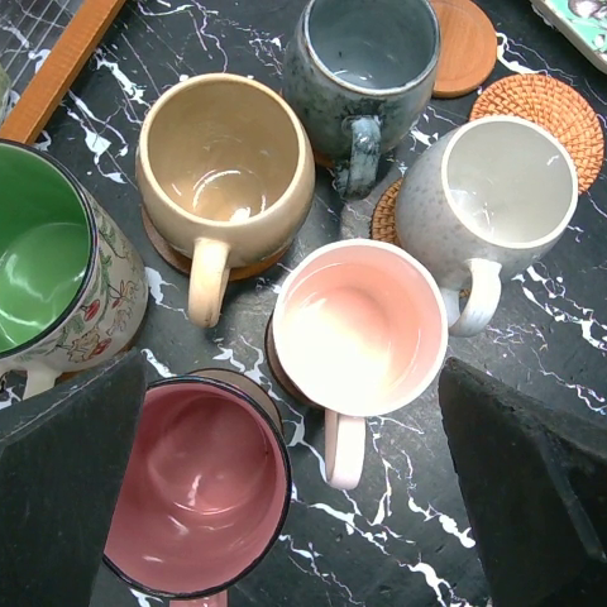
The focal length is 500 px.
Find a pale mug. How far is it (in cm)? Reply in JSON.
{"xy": [488, 196], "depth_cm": 32.3}
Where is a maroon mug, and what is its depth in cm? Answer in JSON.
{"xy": [205, 496], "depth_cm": 30.9}
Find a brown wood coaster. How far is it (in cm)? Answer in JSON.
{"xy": [465, 28], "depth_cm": 38.2}
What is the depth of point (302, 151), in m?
0.257
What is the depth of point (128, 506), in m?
0.242
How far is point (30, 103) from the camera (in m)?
0.327
